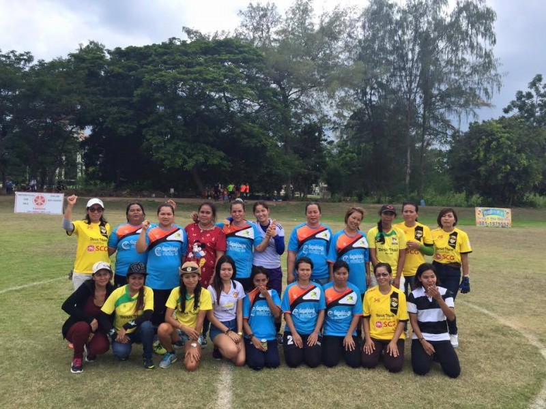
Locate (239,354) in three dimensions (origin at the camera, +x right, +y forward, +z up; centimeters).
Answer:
(-33, 447, -151)

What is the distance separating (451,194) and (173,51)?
78.7ft

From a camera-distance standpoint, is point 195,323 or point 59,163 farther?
point 59,163

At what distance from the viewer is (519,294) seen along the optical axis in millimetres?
7867

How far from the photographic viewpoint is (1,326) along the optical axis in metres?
5.46

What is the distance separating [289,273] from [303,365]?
102 cm

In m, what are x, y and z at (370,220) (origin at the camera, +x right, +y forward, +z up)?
(5.53, 25.00, -0.91)

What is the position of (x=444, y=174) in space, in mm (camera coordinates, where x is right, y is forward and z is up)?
(14554, 37531, 2517)

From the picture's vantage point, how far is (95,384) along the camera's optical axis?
3.99m

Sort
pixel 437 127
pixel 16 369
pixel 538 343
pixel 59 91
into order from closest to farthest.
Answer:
1. pixel 16 369
2. pixel 538 343
3. pixel 59 91
4. pixel 437 127

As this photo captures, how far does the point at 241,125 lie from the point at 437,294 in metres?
26.2

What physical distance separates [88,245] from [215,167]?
90.5ft

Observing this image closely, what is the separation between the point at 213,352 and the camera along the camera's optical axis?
15.5ft

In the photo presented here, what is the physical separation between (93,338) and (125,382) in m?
0.69

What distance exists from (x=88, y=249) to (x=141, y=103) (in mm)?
26285

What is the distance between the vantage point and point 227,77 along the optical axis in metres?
28.4

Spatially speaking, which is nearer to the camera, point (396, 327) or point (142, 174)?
point (396, 327)

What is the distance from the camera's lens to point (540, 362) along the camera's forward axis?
4.71 metres

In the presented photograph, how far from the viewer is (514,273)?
986 centimetres

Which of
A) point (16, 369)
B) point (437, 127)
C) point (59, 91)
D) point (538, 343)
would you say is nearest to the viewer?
point (16, 369)

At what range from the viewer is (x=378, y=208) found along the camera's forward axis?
30828 millimetres

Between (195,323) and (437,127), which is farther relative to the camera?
(437,127)

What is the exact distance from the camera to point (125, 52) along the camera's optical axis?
1221 inches
